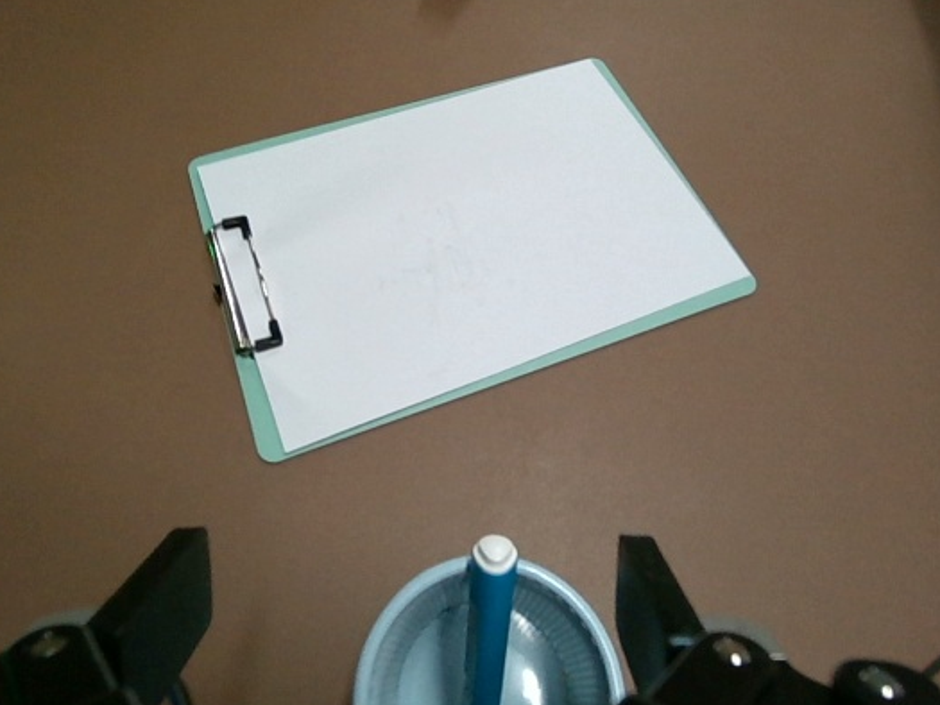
Do I correct left or right to get aligned with the blue marker at (x=489, y=627)? -> right
Give the depth of the blue marker at (x=489, y=627) relative to the camera. Answer in centimeters. Roughly is fine. -> 24 centimeters
Vertical offset of the blue marker at (x=489, y=627) w.r.t. gripper axis, gripper frame. Answer in centimeters. Roughly is fine. -> down 6 centimeters
